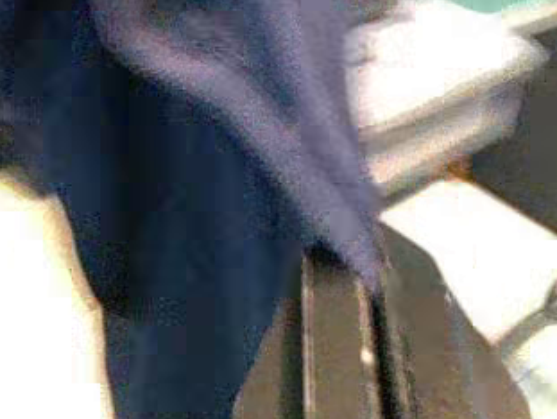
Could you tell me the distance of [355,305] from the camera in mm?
78

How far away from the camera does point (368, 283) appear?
80 millimetres

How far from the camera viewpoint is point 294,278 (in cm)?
8.0

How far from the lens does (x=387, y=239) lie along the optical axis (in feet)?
0.280

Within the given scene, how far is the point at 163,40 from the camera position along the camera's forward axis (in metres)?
0.092

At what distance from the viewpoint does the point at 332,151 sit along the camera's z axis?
86 mm

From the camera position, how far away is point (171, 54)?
0.293 feet

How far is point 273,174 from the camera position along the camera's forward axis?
84mm
